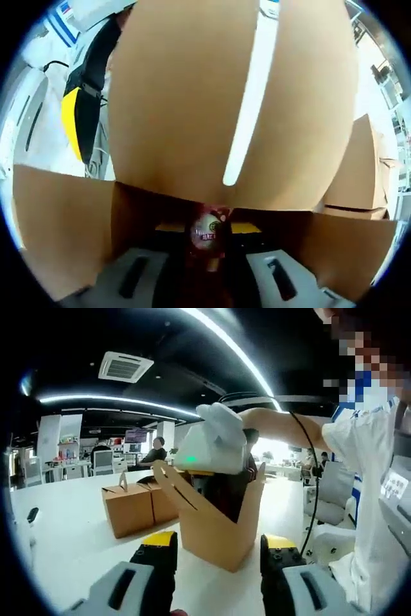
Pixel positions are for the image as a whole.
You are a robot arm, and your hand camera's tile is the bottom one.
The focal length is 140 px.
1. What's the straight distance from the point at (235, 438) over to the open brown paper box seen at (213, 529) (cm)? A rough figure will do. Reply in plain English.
The vector from the point at (235, 438) to the open brown paper box seen at (213, 529) has a length of 11 cm.
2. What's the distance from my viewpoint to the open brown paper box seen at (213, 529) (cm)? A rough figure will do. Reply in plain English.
The camera sees the open brown paper box seen at (213, 529) at a depth of 15 cm.
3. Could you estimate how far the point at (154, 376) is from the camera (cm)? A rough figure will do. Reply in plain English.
The depth of the point at (154, 376) is 217 cm.
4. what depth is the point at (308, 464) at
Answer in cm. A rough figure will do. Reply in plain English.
The distance from the camera to the point at (308, 464) is 287 cm.
